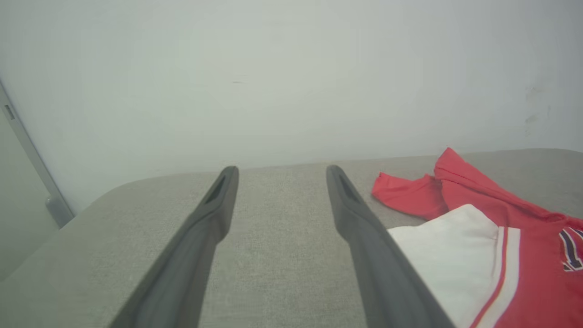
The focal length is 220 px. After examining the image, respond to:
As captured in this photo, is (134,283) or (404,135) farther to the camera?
(404,135)

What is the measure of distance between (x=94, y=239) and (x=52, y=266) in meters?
0.054

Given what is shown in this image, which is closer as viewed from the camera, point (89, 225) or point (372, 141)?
point (89, 225)

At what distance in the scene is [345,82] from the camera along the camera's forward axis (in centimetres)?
56.8

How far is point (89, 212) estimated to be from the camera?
37.6 cm

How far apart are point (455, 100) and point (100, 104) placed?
952 mm

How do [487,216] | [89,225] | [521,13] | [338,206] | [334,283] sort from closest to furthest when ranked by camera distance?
[338,206] < [334,283] < [487,216] < [89,225] < [521,13]

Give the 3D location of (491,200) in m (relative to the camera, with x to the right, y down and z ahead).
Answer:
(0.244, 0.053, 0.261)

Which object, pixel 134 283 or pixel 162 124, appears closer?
pixel 134 283

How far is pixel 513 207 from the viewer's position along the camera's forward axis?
256 millimetres

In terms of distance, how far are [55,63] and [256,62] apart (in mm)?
497

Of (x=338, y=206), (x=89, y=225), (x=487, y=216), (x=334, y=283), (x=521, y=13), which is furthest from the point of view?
(x=521, y=13)

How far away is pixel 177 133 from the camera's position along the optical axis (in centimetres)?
60.5

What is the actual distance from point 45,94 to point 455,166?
919 millimetres

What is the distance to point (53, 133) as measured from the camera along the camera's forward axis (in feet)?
1.929

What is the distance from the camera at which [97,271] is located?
25.7cm

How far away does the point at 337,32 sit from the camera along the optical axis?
51.9cm

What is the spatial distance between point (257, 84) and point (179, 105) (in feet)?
0.690

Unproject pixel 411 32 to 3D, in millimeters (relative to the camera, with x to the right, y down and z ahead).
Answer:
(291, -300, 525)

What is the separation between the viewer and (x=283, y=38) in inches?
20.47

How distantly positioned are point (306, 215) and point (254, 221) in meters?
0.076

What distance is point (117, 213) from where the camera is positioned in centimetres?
36.3

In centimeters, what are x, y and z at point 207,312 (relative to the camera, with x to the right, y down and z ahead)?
(-8.1, 15.1, 20.9)
